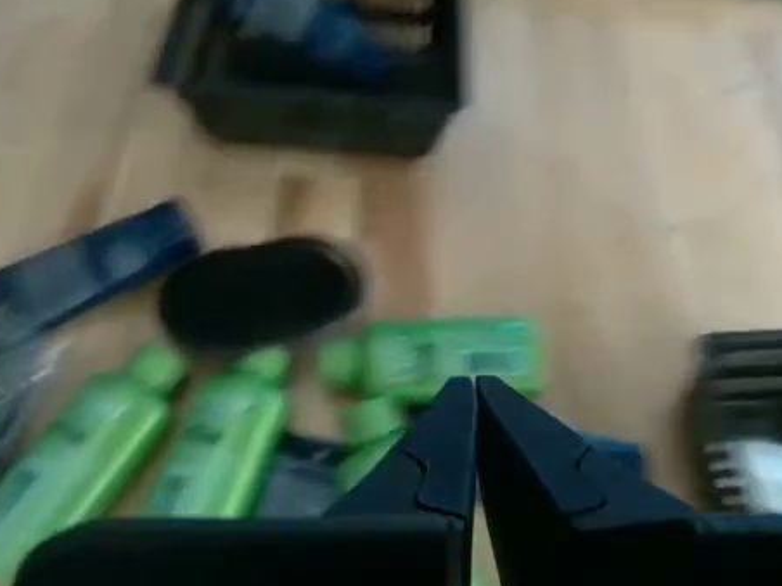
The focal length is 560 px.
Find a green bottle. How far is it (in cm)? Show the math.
Position in the image: (57, 490)
Endpoints: (45, 434), (115, 496)
Size in pixels = sqrt((115 - 45)**2 + (496 - 434)**2) = 94 px
True size ~ 3.5 cm
Distance from the camera = focal length * true size / size in pixels = 560 * 3.5 / 94 = 20.9 cm
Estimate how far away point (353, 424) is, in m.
0.22
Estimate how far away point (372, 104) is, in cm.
28.0
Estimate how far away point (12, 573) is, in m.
0.19
